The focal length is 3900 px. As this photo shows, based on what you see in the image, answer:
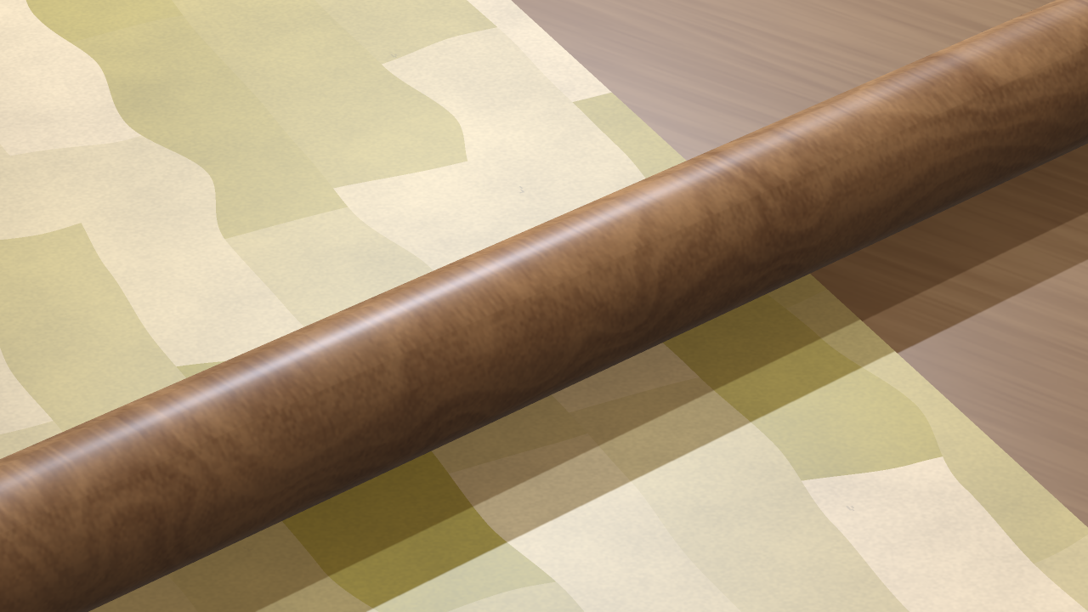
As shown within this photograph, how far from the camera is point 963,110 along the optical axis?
64.7 centimetres

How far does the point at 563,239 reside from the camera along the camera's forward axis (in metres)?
0.603

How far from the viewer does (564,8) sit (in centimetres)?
72.9

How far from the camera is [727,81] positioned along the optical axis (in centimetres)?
70.4

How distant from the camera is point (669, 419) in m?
0.606

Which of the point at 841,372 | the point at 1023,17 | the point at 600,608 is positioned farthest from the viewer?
the point at 1023,17

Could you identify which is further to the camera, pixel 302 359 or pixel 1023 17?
pixel 1023 17

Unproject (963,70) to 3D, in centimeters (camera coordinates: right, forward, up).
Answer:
(7.0, 65.2, 3.9)

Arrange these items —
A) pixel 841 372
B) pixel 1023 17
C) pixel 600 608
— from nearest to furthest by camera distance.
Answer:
pixel 600 608 < pixel 841 372 < pixel 1023 17

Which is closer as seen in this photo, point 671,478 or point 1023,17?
point 671,478

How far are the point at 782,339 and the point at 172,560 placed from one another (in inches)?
4.67

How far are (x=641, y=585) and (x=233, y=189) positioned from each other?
136 millimetres

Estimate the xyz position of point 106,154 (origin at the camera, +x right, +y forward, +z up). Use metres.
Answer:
(-0.076, 0.679, 0.026)

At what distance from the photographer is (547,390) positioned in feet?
1.971

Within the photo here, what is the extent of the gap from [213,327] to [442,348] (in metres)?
0.060

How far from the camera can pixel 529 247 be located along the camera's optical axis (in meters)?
0.601

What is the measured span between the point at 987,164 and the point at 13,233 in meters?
0.164

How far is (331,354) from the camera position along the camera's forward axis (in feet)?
1.886

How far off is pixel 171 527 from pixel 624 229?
0.095m

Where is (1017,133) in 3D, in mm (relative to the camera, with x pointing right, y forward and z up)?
(79, 654, 29)

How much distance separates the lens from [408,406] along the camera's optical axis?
22.77 inches

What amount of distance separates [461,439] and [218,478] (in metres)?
0.055

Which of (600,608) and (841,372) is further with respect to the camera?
(841,372)
